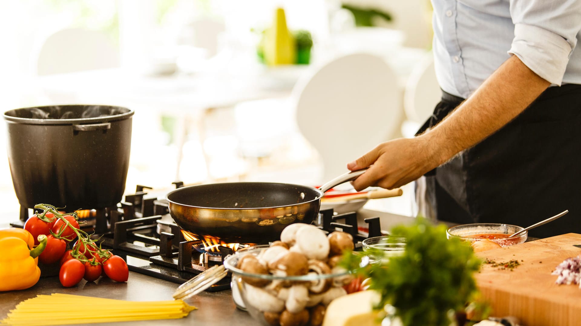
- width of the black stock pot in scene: 0.23 m.
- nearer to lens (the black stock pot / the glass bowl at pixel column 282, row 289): The glass bowl.
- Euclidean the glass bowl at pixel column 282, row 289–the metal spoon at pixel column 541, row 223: 0.57 m.
